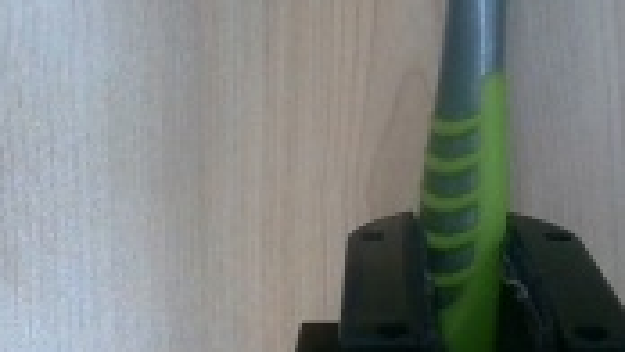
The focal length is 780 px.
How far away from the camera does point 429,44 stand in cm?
19.7

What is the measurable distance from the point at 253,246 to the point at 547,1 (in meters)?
0.10

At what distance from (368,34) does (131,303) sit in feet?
0.28

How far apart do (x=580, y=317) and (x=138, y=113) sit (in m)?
0.14

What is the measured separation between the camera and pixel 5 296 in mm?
182

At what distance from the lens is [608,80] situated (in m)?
0.20

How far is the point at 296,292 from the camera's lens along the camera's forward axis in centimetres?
18.7

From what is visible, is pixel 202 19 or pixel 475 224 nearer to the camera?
pixel 475 224

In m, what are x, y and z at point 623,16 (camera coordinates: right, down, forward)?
(0.082, -0.042, 0.202)

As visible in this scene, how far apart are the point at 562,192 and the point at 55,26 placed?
0.13 m

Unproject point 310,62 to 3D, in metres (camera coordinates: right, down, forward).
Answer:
(0.000, -0.027, 0.195)

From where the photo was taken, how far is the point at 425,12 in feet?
0.65

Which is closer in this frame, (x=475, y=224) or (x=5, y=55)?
(x=475, y=224)

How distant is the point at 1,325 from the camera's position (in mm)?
181

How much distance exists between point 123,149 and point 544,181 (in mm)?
103

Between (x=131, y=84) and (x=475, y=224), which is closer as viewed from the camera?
(x=475, y=224)

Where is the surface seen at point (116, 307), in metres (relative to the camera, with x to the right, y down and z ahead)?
(-0.045, 0.031, 0.183)

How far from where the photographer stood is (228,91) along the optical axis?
19.2 cm

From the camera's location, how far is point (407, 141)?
194 mm

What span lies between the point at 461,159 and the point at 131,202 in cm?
12.0

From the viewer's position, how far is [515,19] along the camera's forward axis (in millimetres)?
200
